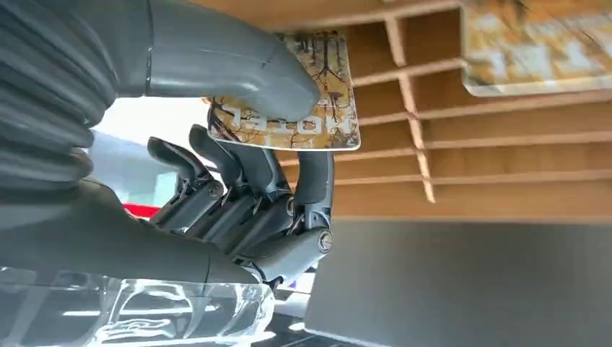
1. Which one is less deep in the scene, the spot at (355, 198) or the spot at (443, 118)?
spot at (443, 118)
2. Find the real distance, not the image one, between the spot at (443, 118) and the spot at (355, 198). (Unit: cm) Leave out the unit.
9.1
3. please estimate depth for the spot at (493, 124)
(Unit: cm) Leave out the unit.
15.6
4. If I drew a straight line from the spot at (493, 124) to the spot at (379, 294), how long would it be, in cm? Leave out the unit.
17.7
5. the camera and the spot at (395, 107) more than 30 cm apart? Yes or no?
no
